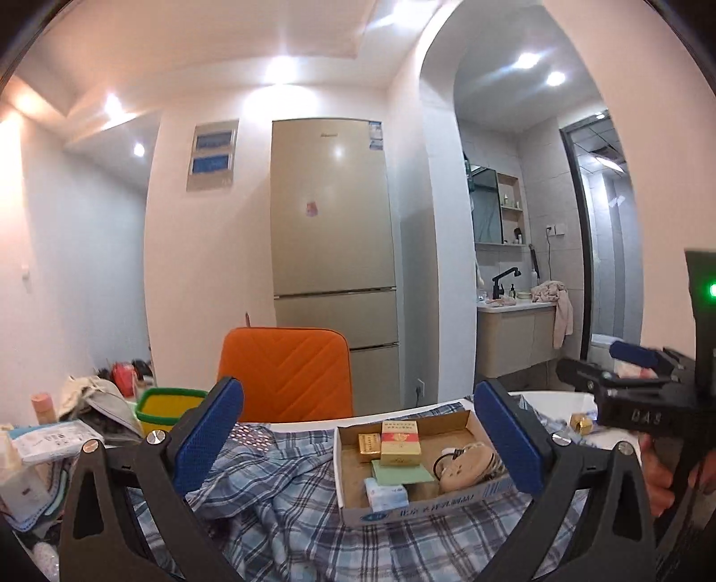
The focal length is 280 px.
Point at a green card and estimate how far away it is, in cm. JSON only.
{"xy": [386, 476], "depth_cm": 29.6}
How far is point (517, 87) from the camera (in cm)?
127.0
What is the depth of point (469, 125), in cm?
180.6
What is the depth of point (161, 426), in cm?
31.3
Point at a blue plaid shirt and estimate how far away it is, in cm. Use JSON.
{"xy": [269, 508], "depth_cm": 24.1}
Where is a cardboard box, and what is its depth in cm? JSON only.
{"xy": [456, 429], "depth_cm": 42.9}
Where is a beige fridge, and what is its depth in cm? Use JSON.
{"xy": [331, 237], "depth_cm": 112.2}
